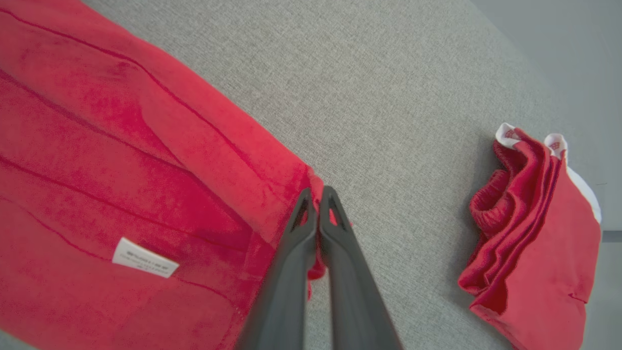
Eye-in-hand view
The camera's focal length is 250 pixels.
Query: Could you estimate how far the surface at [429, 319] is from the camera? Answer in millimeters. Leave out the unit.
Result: 183
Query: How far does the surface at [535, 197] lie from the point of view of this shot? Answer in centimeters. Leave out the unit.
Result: 16.6
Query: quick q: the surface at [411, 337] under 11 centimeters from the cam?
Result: no
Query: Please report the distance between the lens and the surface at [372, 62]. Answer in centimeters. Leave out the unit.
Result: 19.3
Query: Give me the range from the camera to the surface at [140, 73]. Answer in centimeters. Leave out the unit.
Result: 11.5
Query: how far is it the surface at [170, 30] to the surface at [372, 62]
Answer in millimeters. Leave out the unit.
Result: 141
